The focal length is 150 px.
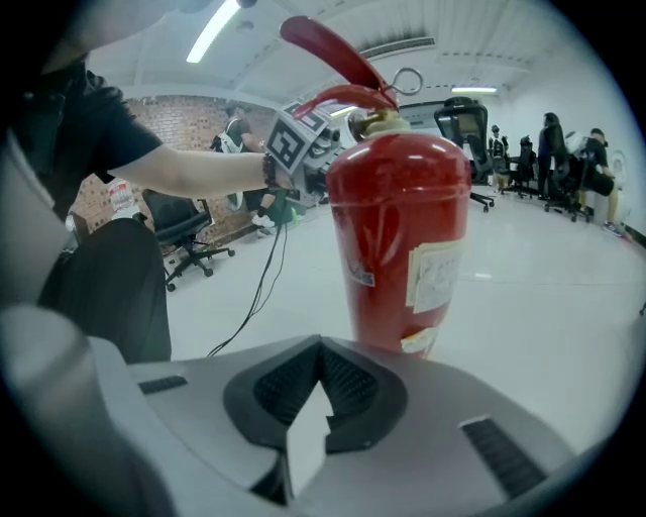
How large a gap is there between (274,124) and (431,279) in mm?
252

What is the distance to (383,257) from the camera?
0.106 meters

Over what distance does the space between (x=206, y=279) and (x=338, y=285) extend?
103.9cm

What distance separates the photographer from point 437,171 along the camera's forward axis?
7.2 cm

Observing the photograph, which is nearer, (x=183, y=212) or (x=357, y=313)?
(x=357, y=313)

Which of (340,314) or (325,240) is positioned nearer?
(340,314)

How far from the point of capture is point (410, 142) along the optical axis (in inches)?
3.07

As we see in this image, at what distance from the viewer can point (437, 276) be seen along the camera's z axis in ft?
0.318

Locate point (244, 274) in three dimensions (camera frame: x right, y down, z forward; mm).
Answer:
(-512, 124, 941)

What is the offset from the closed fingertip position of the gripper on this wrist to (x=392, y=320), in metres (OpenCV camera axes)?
(0.070, 0.006, 0.018)

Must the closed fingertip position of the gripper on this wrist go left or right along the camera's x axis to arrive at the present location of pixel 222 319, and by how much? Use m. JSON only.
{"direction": "left", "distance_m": 0.420}

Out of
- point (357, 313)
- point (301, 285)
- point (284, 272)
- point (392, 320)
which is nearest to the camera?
point (392, 320)

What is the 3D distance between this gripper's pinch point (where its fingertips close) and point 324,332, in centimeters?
35.9

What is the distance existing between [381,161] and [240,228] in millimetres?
2635

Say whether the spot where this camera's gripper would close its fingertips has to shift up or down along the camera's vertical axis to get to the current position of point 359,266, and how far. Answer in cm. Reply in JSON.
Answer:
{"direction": "up", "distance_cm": 4.4}

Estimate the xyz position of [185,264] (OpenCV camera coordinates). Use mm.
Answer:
(-1187, 75, 1058)

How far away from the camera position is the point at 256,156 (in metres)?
0.245

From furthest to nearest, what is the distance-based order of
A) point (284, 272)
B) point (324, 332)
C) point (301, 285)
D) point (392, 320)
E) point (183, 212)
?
1. point (183, 212)
2. point (284, 272)
3. point (301, 285)
4. point (324, 332)
5. point (392, 320)

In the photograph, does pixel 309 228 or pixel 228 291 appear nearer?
pixel 228 291

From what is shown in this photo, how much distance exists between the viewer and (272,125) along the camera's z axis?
166 mm

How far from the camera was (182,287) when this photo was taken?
0.968 meters

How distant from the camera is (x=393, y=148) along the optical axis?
0.261 ft

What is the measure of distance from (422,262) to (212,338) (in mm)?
686

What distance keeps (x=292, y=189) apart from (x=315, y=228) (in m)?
1.354

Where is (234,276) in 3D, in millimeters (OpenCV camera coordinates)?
(-594, 141, 948)

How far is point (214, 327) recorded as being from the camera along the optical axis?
51.9 cm

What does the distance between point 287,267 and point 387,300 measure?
0.818m
